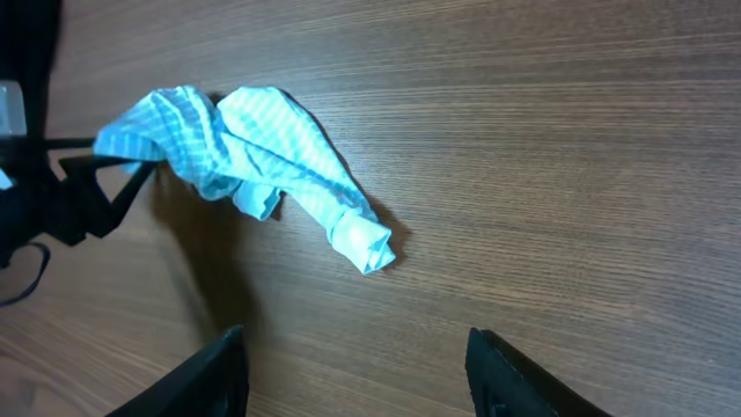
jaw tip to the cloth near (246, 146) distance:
26.8 cm
